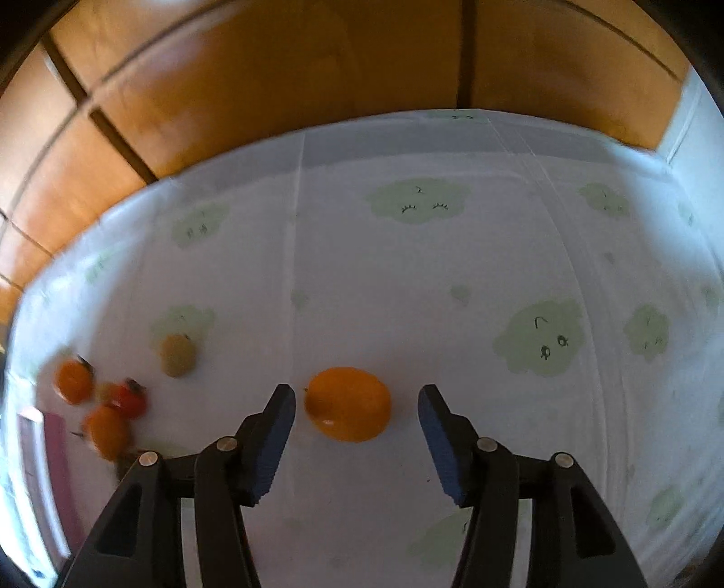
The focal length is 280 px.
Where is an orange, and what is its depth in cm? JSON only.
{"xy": [348, 403], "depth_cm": 10.9}
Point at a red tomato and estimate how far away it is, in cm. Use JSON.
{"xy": [129, 400], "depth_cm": 13.3}
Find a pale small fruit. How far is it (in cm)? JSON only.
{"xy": [177, 352], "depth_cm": 14.3}
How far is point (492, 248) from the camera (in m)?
0.15
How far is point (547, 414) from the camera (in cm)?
11.5
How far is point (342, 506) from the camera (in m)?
0.12
